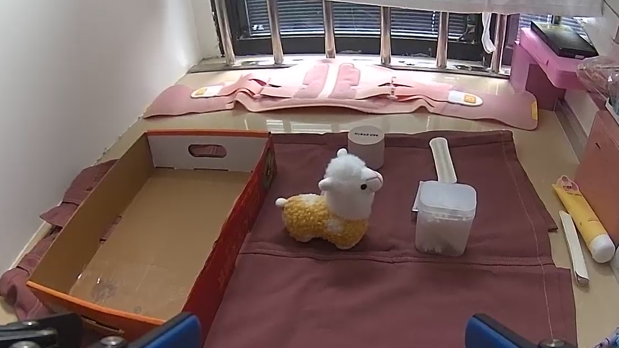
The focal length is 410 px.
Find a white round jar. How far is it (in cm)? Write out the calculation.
Pixel: (365, 145)
Opposite edges: (347, 147), (384, 147)
Size in pixels = 384 - 347 = 37 px
Real size ~ 5.5 cm
Depth = focal length * real size / size in pixels = 410 * 5.5 / 37 = 60.9 cm
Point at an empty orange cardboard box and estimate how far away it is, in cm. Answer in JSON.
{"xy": [246, 208], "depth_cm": 49.4}
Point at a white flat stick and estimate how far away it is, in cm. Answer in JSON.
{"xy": [441, 158], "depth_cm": 61.1}
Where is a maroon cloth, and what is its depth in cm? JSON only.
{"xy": [377, 306], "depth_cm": 43.3}
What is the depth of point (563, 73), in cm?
59.0
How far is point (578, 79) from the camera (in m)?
0.587
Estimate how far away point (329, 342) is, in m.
0.404
